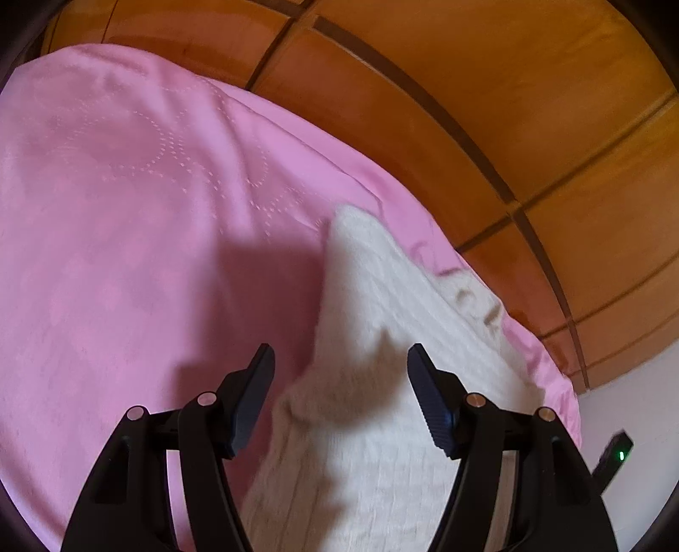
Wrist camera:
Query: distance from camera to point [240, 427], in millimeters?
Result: around 70 millimeters
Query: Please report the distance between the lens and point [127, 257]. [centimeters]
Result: around 11.6 centimeters
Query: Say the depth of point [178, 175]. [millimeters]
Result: around 155 millimeters
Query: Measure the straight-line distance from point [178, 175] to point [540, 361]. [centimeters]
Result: around 68.9 centimeters
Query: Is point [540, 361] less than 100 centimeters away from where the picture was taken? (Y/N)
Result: Y
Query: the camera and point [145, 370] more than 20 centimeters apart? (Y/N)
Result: N
